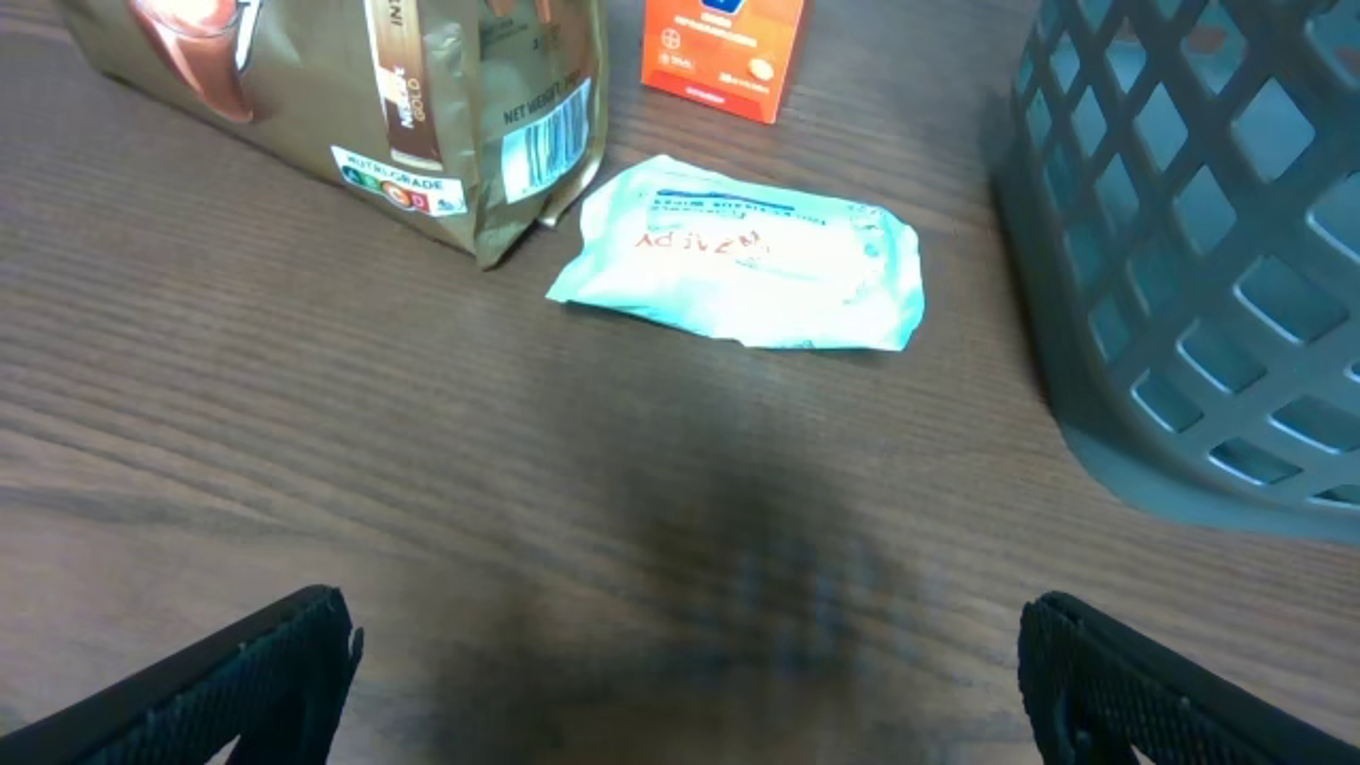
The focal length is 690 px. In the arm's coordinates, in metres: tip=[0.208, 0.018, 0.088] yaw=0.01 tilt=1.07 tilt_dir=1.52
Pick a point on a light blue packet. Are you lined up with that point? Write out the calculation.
Light blue packet: at (768, 266)
Where the gripper would land if lowered straight down: (637, 735)
Offset right in the picture ≈ 0.035 m
Offset up in the picture ≈ 0.140 m
Picture right, in the arm's axes = (cos(yaw), sin(yaw)) = (cos(0.01), sin(0.01)) = (1.000, 0.010)
Picture up, in the arm's axes = (-sin(yaw), cos(yaw)) = (-0.010, 1.000)
Move = offset right × picture right + offset up × picture up = 0.035 × (1.000, 0.010) + 0.140 × (-0.010, 1.000) = (0.034, 0.140) m
New position = tip + move = (0.208, 0.018) + (0.034, 0.140) = (0.242, 0.158) m
Length of the move = √(0.034² + 0.140²) = 0.144 m
Lined up (within 0.02 m)? 0.144 ≥ 0.02, so no
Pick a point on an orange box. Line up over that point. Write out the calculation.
Orange box: at (719, 43)
Where the gripper would land if lowered straight down: (637, 735)
Offset right in the picture ≈ 0.020 m
Offset up in the picture ≈ 0.268 m
Picture right, in the arm's axes = (cos(yaw), sin(yaw)) = (cos(0.01), sin(0.01)) = (1.000, 0.010)
Picture up, in the arm's axes = (-sin(yaw), cos(yaw)) = (-0.010, 1.000)
Move = offset right × picture right + offset up × picture up = 0.020 × (1.000, 0.010) + 0.268 × (-0.010, 1.000) = (0.017, 0.268) m
New position = tip + move = (0.208, 0.018) + (0.017, 0.268) = (0.225, 0.286) m
Length of the move = √(0.017² + 0.268²) = 0.269 m
Lined up before moving (within 0.02 m)? 0.269 ≥ 0.02, so no
